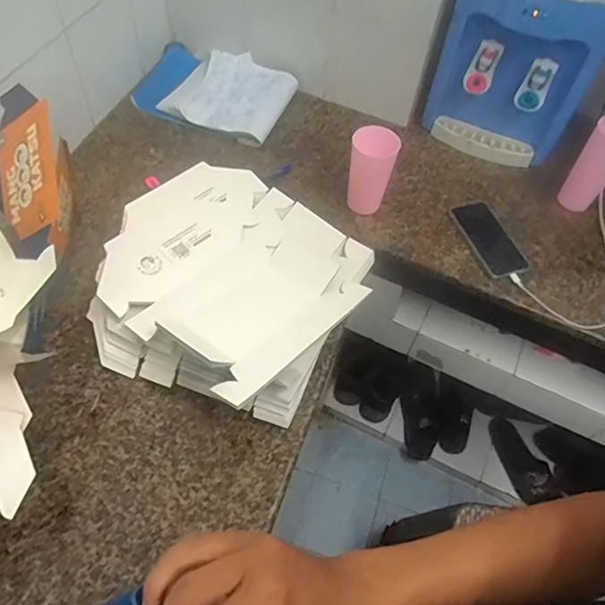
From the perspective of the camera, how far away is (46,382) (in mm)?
721

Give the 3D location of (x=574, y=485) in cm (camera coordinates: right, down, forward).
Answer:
(74.4, 50.1, 140.7)

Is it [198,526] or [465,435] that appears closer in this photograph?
[198,526]

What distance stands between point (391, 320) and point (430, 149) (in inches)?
14.40

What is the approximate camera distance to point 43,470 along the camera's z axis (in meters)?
0.655

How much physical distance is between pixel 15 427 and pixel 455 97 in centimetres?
106.5

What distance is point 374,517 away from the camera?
4.805 feet

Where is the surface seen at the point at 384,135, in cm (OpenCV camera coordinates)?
(13.5, -27.4, 84.4)

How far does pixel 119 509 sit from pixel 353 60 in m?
0.978

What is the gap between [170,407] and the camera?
0.715 m

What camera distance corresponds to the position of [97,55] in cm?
99.0

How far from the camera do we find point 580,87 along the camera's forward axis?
0.990m

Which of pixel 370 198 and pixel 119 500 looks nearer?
pixel 119 500

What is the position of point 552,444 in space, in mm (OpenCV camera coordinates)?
(713, 404, 1463)

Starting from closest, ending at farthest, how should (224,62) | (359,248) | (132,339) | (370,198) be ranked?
(132,339)
(359,248)
(370,198)
(224,62)

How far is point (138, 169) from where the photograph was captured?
99.2 cm

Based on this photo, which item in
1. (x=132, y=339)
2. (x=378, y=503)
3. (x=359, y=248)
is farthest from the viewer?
(x=378, y=503)

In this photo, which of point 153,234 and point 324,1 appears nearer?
point 153,234

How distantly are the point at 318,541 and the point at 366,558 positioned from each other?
1.195 m

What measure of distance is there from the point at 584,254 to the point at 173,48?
99.1 centimetres

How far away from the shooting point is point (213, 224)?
2.754ft

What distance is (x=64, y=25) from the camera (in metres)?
0.906

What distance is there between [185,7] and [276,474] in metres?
1.087
